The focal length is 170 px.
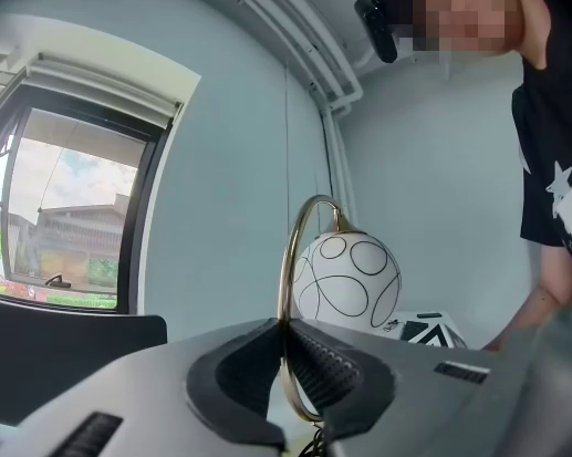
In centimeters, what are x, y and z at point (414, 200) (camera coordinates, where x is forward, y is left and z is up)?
(109.8, -97.9, 22.2)

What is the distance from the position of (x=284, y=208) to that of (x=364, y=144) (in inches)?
48.66

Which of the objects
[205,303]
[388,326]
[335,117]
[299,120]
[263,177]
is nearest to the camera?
[205,303]

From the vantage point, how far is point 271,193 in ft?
2.16

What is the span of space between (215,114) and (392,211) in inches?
50.91

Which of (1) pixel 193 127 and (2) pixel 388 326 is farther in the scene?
(2) pixel 388 326

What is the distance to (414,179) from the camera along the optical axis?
1119mm

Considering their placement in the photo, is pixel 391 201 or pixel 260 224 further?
pixel 391 201

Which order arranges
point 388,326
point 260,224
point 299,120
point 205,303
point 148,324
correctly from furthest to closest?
point 299,120 > point 388,326 > point 260,224 > point 205,303 > point 148,324

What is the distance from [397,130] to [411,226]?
2.941 ft

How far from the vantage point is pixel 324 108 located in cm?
141.9

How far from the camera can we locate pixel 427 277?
0.95 metres

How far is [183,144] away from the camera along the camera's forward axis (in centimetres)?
39.0

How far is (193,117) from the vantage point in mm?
421

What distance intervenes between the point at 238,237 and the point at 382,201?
120.3 centimetres

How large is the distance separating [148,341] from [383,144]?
1832 millimetres

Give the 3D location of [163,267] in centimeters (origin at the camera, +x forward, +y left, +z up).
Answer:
(30.7, 26.7, -8.2)

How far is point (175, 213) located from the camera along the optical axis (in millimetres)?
353

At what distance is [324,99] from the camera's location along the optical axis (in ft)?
4.58

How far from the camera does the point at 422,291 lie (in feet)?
3.11

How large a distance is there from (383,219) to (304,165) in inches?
29.95

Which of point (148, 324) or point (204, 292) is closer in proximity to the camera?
point (148, 324)

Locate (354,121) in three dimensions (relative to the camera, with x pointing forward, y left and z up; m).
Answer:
(1.510, -0.707, 1.115)
